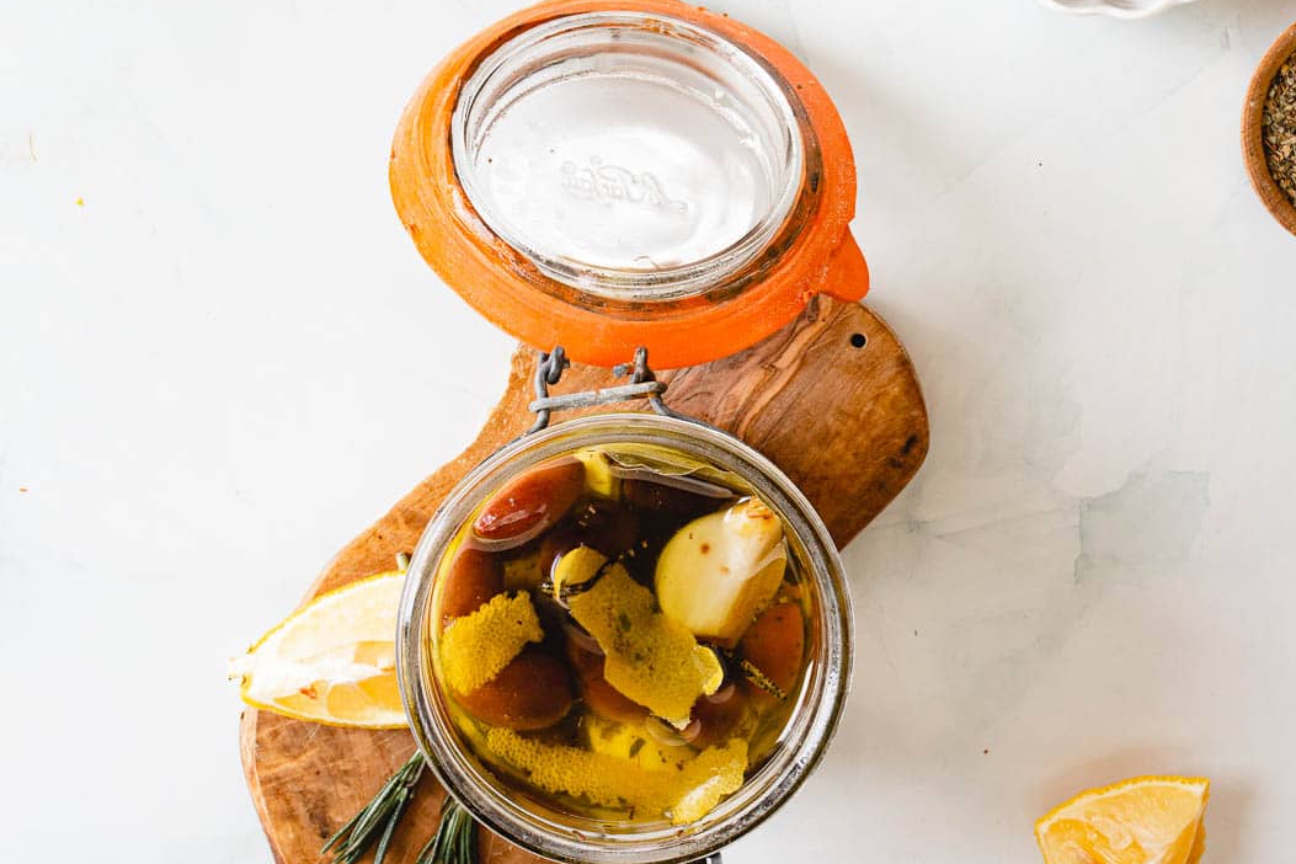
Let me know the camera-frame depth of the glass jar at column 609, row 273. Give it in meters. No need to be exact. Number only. 0.38
